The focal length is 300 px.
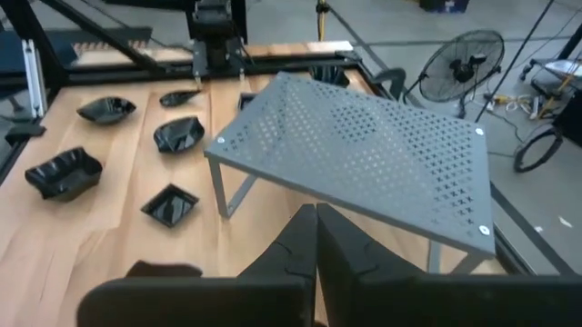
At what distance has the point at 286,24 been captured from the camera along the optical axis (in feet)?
10.276

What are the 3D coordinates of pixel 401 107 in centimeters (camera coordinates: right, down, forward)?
(16.6, -8.5, 43.2)

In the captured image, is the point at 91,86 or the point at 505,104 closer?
the point at 91,86

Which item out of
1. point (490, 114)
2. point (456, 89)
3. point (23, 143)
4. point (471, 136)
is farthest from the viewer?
point (490, 114)

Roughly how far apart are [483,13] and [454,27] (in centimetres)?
80.9

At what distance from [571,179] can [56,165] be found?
254.7 cm

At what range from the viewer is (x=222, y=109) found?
2.097ft

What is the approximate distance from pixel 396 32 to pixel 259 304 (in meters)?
3.693

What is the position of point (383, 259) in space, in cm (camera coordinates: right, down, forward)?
(2.1, 2.1, 6.5)

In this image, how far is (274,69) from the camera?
75.4 cm

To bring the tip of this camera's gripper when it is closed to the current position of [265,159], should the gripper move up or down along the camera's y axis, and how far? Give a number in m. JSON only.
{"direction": "up", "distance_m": 0.025}

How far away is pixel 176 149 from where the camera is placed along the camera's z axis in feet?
1.684

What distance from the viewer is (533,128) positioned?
7.137 ft

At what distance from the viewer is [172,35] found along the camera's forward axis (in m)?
2.590

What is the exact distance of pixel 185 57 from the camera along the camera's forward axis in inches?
30.86

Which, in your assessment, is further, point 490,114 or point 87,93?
point 490,114

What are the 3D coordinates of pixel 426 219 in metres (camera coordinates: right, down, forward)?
(0.135, 0.053, 0.287)

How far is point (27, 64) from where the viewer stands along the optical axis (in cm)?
59.0

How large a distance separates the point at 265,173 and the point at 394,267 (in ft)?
0.877

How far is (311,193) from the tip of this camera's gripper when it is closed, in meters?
0.206

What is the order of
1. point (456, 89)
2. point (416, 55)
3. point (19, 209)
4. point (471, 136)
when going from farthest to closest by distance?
point (416, 55) > point (456, 89) > point (19, 209) > point (471, 136)

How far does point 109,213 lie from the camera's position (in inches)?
17.24

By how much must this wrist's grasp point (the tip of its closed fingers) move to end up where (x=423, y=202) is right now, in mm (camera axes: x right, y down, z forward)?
(128, 19, 193)

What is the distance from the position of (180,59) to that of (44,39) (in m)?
0.272

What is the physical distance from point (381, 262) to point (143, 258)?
402 millimetres

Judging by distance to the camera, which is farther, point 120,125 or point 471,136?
point 120,125

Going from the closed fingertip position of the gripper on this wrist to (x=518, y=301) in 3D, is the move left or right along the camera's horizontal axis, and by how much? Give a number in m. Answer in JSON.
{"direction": "right", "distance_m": 0.017}
